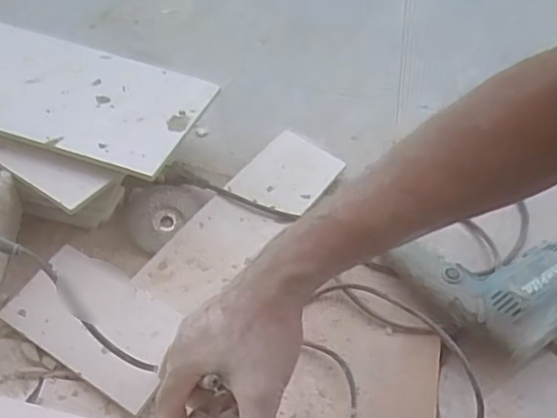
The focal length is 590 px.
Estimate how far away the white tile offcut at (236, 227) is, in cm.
72.1
